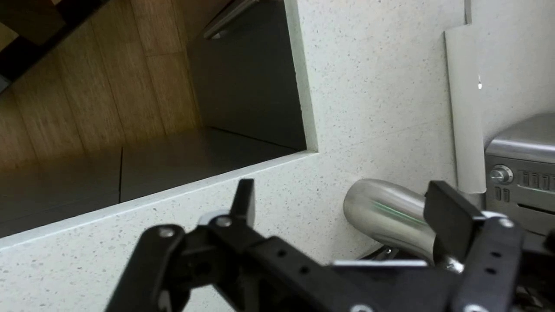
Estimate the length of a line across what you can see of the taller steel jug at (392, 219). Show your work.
Physical size ≈ 8.4 cm
Edges: (383, 244), (404, 188)
Size in the image = √((404 - 383)² + (244 - 188)²) = 60 px
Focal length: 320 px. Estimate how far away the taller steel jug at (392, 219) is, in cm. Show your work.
Depth = focal length × physical size / size in the image = 320 × 8.4 / 60 = 44.8 cm
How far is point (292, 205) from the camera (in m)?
0.439
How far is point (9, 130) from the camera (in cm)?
103.7
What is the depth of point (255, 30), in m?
0.554
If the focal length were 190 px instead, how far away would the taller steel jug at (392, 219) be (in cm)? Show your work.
Depth = focal length × physical size / size in the image = 190 × 8.4 / 60 = 26.6 cm
